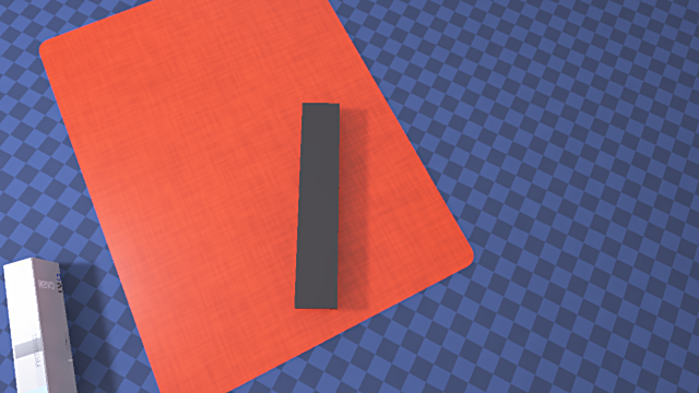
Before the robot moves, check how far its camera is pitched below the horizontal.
74°

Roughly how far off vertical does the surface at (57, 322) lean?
0°

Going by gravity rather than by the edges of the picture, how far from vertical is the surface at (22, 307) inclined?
90°

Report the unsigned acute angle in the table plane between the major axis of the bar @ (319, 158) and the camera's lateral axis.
90°

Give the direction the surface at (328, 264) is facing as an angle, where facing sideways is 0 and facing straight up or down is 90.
90°

